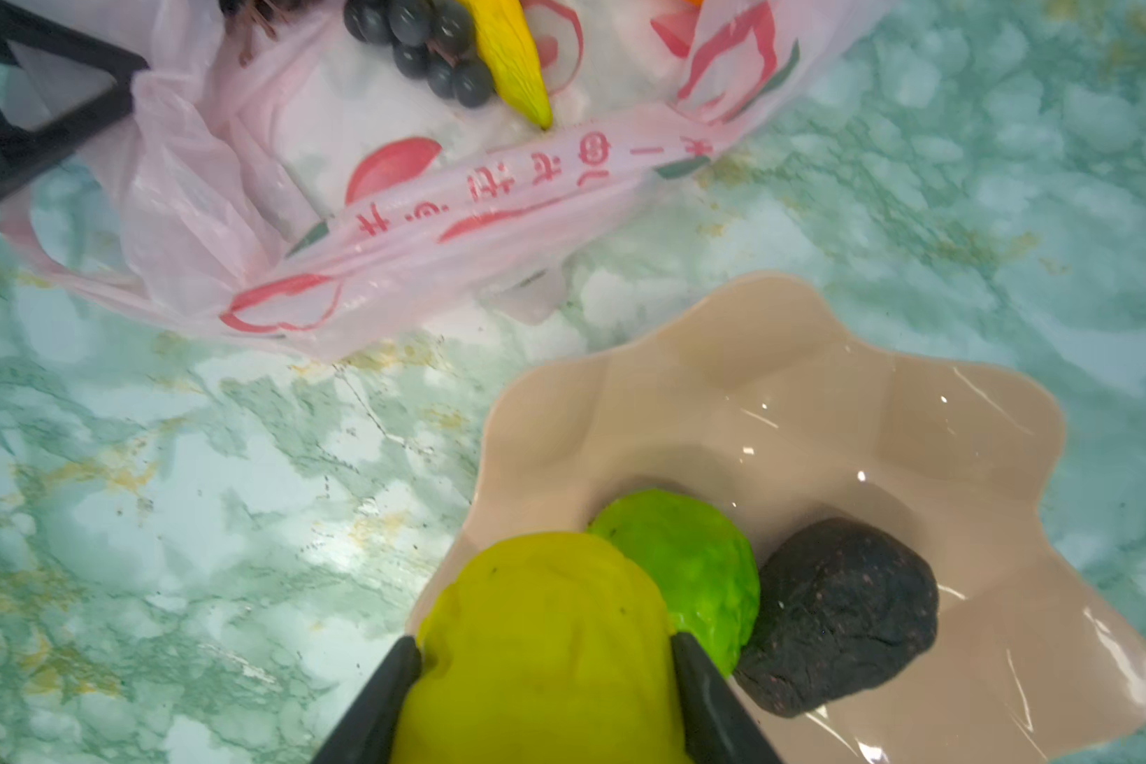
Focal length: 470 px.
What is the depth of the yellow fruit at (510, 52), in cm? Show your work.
Physical size ≈ 2.3 cm
Endpoints: (485, 63), (534, 42)
Size in pixels = √((534 - 485)² + (63 - 42)²) = 53 px
Depth = focal length · physical size / size in pixels = 470 · 2.3 / 53 = 20.4 cm
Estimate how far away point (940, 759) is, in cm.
19.4
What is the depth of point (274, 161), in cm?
23.9
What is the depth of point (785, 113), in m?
0.224
